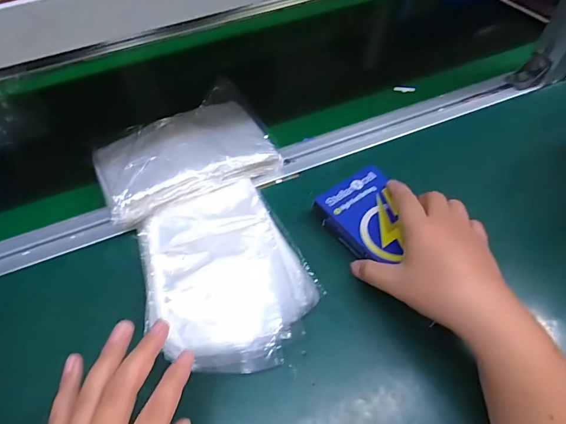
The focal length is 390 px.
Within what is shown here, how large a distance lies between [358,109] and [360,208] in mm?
188

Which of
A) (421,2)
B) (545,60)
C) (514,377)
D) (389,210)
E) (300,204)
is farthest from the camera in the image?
(421,2)

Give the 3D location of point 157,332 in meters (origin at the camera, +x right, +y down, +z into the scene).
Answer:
(-0.085, 0.081, 0.256)

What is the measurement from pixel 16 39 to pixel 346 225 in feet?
0.98

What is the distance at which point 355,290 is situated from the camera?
1.170 ft

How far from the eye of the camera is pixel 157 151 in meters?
0.40

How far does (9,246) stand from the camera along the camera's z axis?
38.7cm

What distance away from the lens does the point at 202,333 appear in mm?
315

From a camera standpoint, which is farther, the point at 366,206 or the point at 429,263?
the point at 366,206

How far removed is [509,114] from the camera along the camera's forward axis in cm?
49.9

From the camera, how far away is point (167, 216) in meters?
0.38

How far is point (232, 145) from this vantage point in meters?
0.42

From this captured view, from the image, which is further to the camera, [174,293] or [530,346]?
[174,293]

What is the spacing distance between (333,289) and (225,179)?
0.520ft

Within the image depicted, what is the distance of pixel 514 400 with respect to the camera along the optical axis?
257mm

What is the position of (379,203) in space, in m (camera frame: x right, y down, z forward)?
(0.093, -0.008, 0.381)

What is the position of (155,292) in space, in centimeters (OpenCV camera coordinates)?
(-11.0, 6.9, 32.8)

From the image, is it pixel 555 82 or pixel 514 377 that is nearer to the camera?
pixel 514 377

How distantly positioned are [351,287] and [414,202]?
95 mm

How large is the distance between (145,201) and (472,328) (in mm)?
297

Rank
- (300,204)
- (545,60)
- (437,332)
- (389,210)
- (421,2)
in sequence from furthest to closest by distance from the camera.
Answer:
(421,2), (545,60), (300,204), (389,210), (437,332)

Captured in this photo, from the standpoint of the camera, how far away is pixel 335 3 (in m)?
0.70

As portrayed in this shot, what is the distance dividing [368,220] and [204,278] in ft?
0.53
